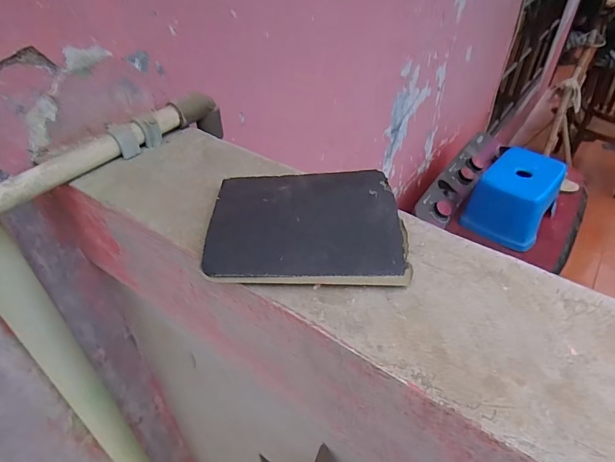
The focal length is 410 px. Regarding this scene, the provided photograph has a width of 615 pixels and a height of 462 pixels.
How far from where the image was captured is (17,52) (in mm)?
359

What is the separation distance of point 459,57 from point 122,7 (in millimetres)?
1189

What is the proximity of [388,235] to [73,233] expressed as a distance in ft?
1.158

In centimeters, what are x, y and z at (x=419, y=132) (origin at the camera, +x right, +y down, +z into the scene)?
(35.7, -31.5, 131.4)

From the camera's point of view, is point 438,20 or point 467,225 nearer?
point 438,20

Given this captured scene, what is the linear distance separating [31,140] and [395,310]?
0.372 meters

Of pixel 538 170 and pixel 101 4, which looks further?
pixel 538 170

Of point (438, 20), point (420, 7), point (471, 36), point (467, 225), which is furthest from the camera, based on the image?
point (471, 36)

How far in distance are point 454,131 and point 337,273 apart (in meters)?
1.519

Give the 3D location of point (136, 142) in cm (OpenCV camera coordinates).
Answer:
(-16.6, -8.5, 39.8)

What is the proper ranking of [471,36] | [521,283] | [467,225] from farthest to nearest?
[471,36], [467,225], [521,283]

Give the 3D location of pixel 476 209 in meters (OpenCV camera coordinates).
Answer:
(0.483, -0.063, 1.174)

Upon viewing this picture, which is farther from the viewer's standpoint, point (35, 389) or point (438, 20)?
point (438, 20)

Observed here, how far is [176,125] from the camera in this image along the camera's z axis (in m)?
0.430

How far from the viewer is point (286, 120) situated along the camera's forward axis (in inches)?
28.43

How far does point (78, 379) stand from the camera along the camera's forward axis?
21.15 inches

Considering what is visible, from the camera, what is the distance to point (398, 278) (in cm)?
27.3

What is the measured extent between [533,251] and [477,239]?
148mm

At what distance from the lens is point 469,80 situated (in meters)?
1.477

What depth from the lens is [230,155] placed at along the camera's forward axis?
396 millimetres

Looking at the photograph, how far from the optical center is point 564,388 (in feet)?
0.718

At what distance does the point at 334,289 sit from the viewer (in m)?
0.272

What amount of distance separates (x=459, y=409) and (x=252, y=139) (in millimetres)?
531
